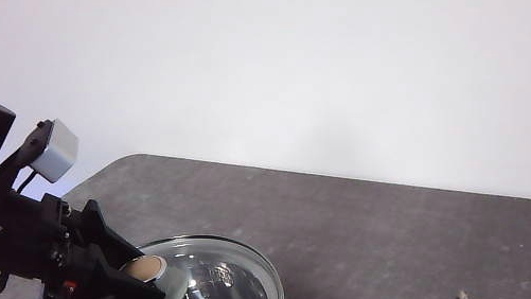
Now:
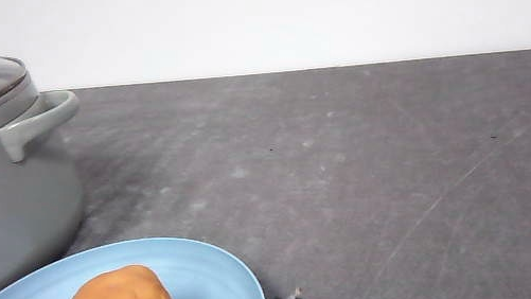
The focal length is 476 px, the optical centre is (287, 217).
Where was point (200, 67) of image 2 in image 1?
[388, 172]
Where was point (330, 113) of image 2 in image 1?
[525, 284]
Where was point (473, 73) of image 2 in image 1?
out of view
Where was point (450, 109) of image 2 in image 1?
out of view
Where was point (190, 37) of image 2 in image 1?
[383, 147]
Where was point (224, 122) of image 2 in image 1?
[413, 265]
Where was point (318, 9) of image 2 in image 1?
[523, 146]
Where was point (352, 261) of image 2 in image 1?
out of view
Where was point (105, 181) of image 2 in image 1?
out of view
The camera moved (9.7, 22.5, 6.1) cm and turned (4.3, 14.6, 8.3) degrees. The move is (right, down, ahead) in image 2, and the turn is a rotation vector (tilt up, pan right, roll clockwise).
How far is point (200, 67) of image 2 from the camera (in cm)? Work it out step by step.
Match in image 1: (388, 172)
Lens distortion: small
Without the rotation = (388, 172) rotated by (-4.3, -14.6, -8.3) degrees = (261, 203)
Shift in y = 203 - 67 = 136 px
Pixels from centre = 203 - 217 = -14 px
Depth = (focal length · move down - pixels from centre · move ahead) / shift = (476 · 22.5 - (-14) · 6.1) / 136 = (10710 - (-85.4)) / 136 = 10795.4 / 136 = 79.4 cm
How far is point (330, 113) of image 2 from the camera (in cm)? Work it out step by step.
Match in image 1: (525, 284)
Lens distortion: small
Without the rotation = (525, 284) rotated by (-4.3, -14.6, -8.3) degrees = (399, 289)
Shift in y = 289 - 113 = 176 px
Pixels from centre = 289 - 217 = 72 px
Depth = (focal length · move down - pixels from centre · move ahead) / shift = (476 · 22.5 - 72 · 6.1) / 176 = (10710 - 439.2) / 176 = 10270.8 / 176 = 58.4 cm
